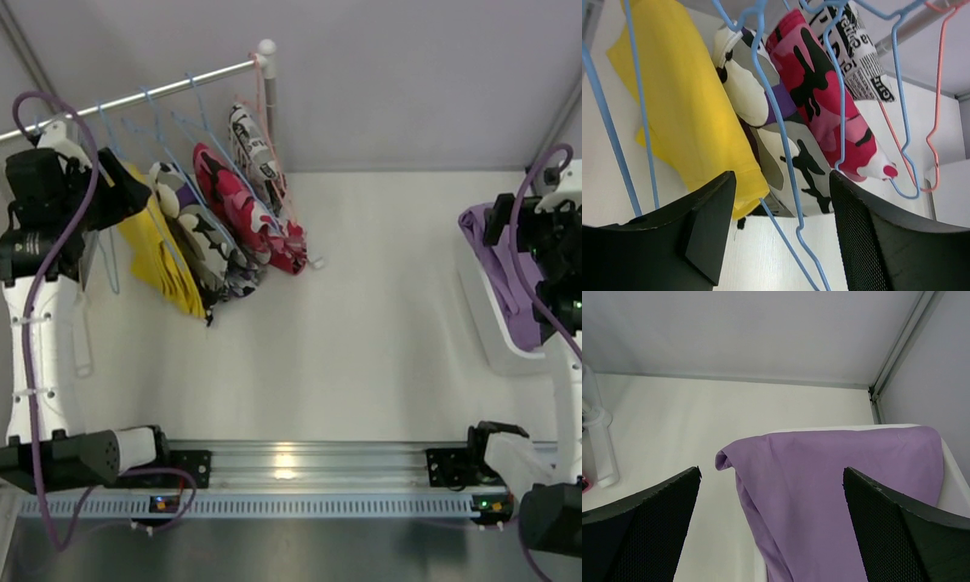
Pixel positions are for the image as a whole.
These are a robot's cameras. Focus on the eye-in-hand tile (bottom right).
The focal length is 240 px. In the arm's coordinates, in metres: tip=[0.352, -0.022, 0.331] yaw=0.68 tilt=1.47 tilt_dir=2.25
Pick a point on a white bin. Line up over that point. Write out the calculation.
White bin: at (951, 479)
Spot straight below the gripper: (768, 515)
Error right in the picture ~ 0.246 m
Error up in the picture ~ 0.065 m
Picture right, in the arm's axes = (cos(yaw), sin(yaw)) = (cos(0.68), sin(0.68)) = (0.778, 0.629)
Picture up, in the arm's axes = (-sin(yaw), cos(yaw)) = (-0.629, 0.778)
Move = error right * picture right + error up * picture up = 0.246 * (0.778, 0.629) + 0.065 * (-0.629, 0.778) = (0.151, 0.205) m
New position = tip + move = (0.352, -0.022) + (0.151, 0.205) = (0.503, 0.183) m
Length of the move = sqrt(0.151**2 + 0.205**2) = 0.255 m
Already lined up (within 0.02 m)? 0.255 >= 0.02, so no
